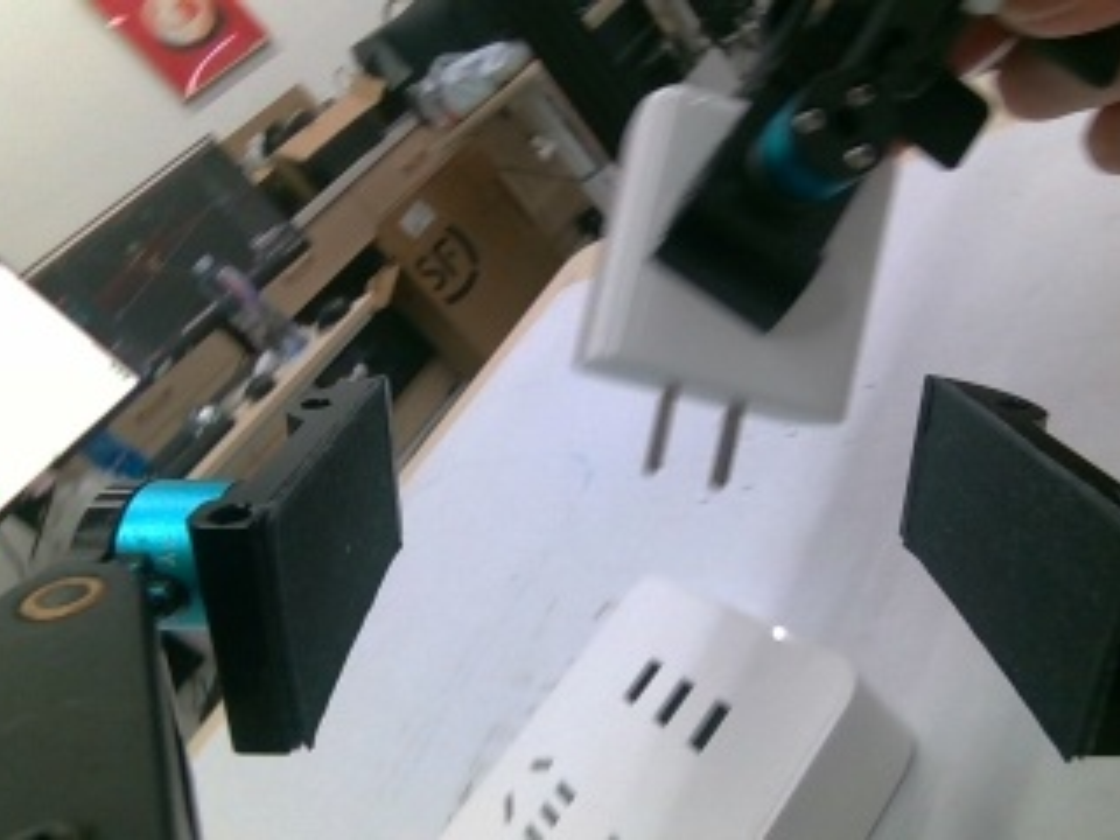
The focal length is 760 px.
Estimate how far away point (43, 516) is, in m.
1.53
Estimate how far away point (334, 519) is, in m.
0.08
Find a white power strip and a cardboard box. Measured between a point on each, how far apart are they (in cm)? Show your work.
White power strip: at (712, 733), depth ≈ 17.9 cm
Cardboard box: at (463, 239), depth ≈ 264.5 cm
Gap in the image plane ≈ 83.5 cm
Depth gap = 264.5 − 17.9 = 246.6 cm
Straight-line distance = √(gap in the image plane² + depth gap²) = √(83.5² + 246.6²) = 260.4 cm
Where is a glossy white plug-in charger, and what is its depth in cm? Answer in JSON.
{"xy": [663, 341], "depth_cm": 12.3}
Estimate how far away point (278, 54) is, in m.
2.98
